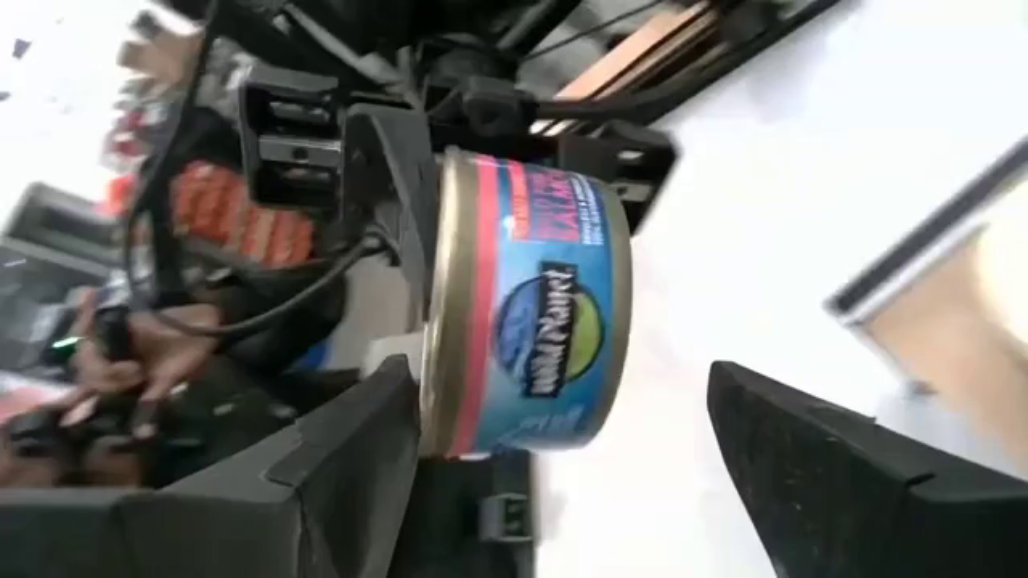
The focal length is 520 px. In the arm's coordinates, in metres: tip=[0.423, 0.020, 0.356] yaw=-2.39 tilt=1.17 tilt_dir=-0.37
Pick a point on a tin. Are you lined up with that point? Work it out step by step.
Tin: at (522, 323)
Going straight down, the gripper lands at: (572, 379)
Offset right in the picture ≈ 0.000 m
Offset up in the picture ≈ 0.008 m
Picture right, in the arm's axes = (cos(yaw), sin(yaw)) = (cos(-2.39), sin(-2.39)) = (-0.731, -0.683)
Picture up, in the arm's axes = (-sin(yaw), cos(yaw)) = (0.683, -0.731)
Move = offset right × picture right + offset up × picture up = 0.000 × (-0.731, -0.683) + 0.008 × (0.683, -0.731) = (0.005, -0.006) m
Goal = tip + move = (0.423, 0.020) + (0.005, -0.006) = (0.428, 0.014) m
Length of the move = √(0.005² + (-0.006)²) = 0.008 m
Lined up (within 0.02 m)? 0.008 < 0.02, so yes
